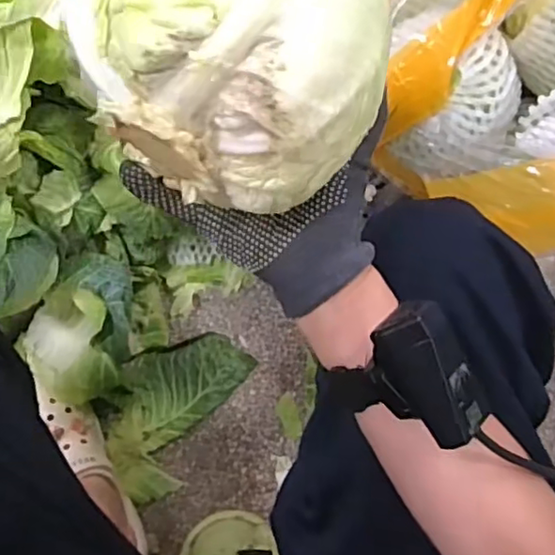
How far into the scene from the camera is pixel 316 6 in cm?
23.4

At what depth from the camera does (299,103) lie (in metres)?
0.235

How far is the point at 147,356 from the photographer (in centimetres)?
80.2

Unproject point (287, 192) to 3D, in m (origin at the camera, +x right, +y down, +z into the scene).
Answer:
(0.005, -0.041, 0.288)

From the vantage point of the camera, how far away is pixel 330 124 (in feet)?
0.823

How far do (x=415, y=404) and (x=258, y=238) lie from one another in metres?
0.119

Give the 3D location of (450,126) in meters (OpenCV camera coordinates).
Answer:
(0.145, -0.128, 0.500)

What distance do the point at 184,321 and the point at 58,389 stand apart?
0.611 feet

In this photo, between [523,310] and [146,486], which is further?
[146,486]

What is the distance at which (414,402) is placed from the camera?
307 mm

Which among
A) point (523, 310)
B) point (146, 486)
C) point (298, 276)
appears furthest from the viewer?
point (146, 486)

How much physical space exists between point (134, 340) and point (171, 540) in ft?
0.795

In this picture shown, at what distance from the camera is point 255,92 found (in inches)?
9.18

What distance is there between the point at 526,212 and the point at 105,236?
1.561 ft

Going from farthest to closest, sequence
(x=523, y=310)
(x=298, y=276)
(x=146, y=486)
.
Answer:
(x=146, y=486) > (x=523, y=310) > (x=298, y=276)

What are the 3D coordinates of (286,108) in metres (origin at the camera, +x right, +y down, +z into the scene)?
(0.004, -0.067, 0.235)

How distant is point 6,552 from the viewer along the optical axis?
1.188 ft

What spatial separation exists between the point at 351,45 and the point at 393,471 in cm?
23.4

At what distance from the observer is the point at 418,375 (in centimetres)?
29.9

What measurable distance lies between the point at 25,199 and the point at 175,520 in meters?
0.420

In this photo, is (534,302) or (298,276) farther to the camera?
(534,302)

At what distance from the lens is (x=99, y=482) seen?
668mm
